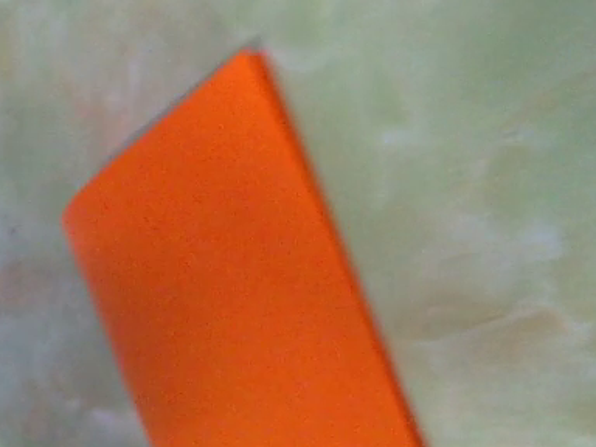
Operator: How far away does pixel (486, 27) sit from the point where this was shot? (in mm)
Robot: Approximately 97 millimetres
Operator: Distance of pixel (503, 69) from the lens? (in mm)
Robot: Approximately 96 millimetres
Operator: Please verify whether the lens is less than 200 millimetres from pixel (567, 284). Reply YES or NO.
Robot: YES
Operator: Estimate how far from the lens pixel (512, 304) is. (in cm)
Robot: Approximately 10.0 centimetres
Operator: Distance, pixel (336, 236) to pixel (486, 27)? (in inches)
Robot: Approximately 1.8 inches
